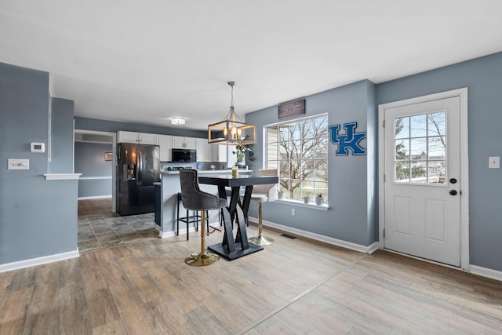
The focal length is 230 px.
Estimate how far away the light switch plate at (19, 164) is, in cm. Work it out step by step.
Edge pixels: (7, 164), (29, 164)
Real span ~ 25.8 cm
Span in the image = 29 - 7 = 22 px
Depth = focal length * real span / span in the image = 230 * 25.8 / 22 = 269.7 cm
